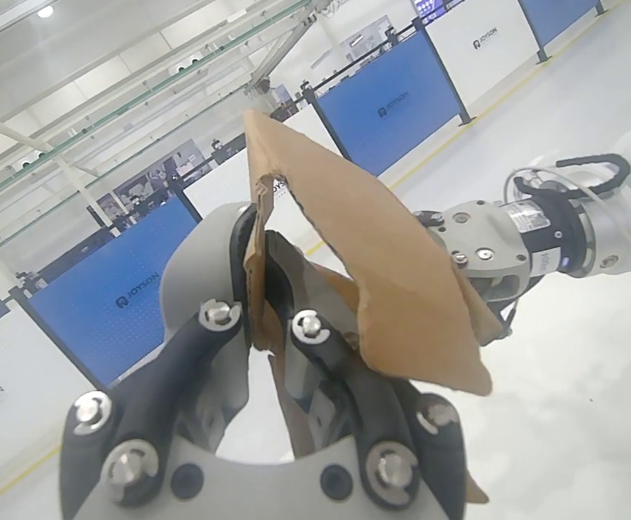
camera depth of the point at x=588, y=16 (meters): 4.09
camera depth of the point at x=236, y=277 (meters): 0.10
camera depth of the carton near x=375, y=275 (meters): 0.09
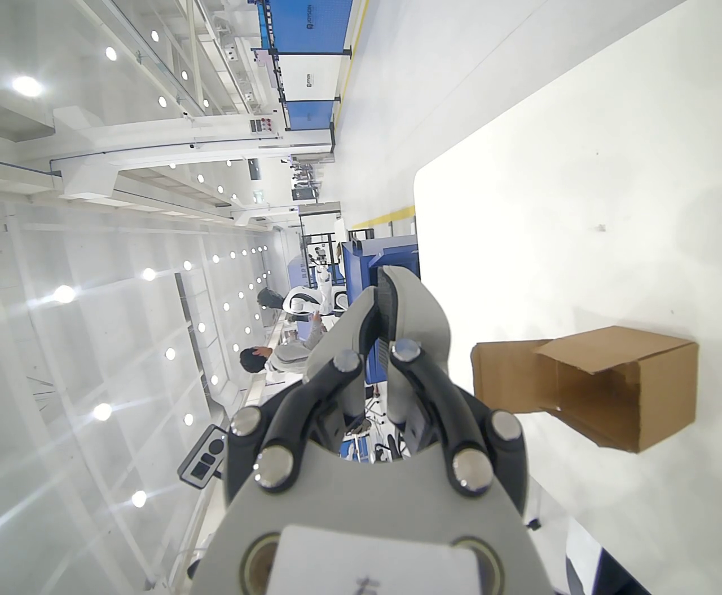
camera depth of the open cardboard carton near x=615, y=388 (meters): 0.28
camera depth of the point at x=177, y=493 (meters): 3.99
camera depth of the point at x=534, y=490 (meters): 1.37
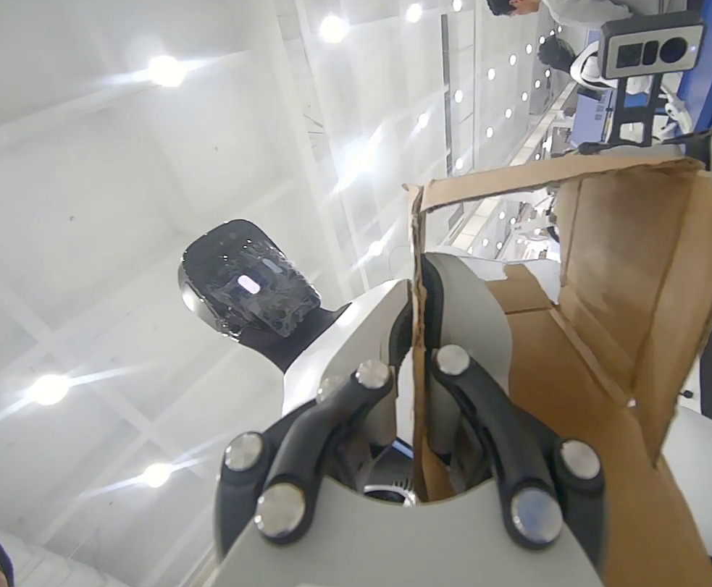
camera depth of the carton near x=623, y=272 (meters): 0.13
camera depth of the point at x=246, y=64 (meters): 3.55
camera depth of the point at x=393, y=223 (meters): 5.66
